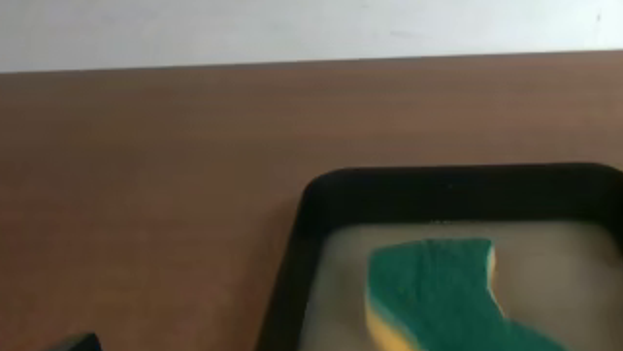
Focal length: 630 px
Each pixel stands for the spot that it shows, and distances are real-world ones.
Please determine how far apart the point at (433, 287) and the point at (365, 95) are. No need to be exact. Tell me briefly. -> About 0.29 meters, straight-line.
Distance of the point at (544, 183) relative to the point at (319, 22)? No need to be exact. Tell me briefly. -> Close to 0.33 meters.
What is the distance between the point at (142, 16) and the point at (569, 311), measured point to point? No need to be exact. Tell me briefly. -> Somewhere around 0.50 meters.
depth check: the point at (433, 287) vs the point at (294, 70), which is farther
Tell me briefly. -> Farther: the point at (294, 70)
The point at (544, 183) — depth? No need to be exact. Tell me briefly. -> I'd say 0.36 meters.
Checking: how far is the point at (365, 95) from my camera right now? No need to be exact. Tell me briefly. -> I'd estimate 0.56 meters.
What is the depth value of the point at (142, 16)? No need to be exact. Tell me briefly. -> The depth is 0.65 meters.
